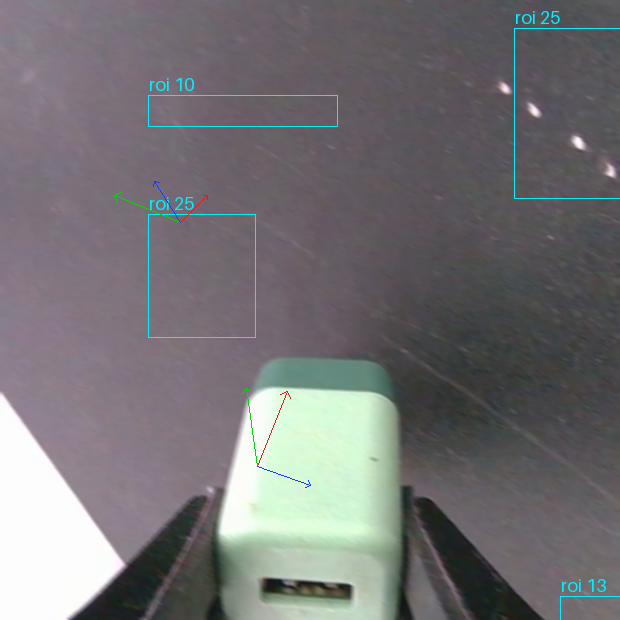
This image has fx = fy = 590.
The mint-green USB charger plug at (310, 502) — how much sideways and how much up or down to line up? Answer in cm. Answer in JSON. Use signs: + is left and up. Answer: {"left_cm": 0.0, "up_cm": 1.4}
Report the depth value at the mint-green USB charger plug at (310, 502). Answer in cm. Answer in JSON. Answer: {"result_cm": 8.2}
